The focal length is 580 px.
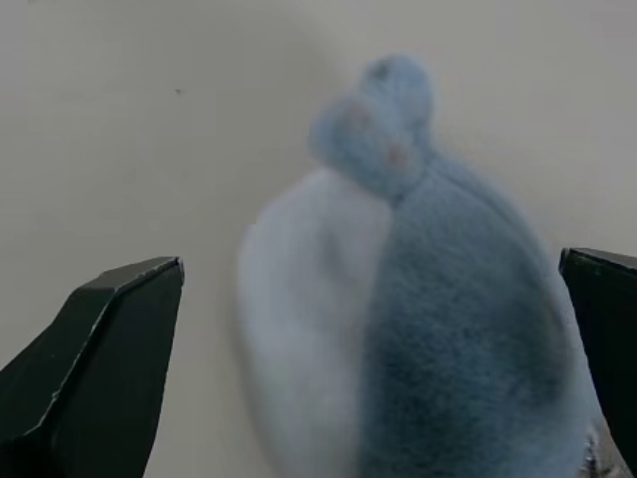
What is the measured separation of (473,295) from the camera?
0.093m

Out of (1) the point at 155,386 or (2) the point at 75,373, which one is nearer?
(2) the point at 75,373

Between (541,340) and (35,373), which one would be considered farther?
(541,340)

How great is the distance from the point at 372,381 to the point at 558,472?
32 mm

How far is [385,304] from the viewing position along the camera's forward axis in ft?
0.307

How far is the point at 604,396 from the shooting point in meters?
0.087

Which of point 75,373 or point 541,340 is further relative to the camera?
point 541,340

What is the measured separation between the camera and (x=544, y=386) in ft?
0.303

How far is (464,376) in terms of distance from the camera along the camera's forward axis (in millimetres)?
89

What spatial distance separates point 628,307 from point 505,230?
0.071 ft

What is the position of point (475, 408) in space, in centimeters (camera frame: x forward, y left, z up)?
(8.8, -2.3, -2.5)

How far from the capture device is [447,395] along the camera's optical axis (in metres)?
0.089

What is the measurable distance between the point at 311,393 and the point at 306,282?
2.0 centimetres

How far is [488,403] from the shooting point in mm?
88

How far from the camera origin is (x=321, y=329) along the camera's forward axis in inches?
4.05

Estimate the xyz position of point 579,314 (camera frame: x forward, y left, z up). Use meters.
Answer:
(0.088, -0.039, -0.011)

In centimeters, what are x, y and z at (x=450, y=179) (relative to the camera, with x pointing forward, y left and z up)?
(10.5, -2.4, 1.1)

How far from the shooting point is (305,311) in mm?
105

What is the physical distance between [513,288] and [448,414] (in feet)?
0.074

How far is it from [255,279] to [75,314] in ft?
0.157

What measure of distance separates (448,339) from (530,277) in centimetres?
1.8
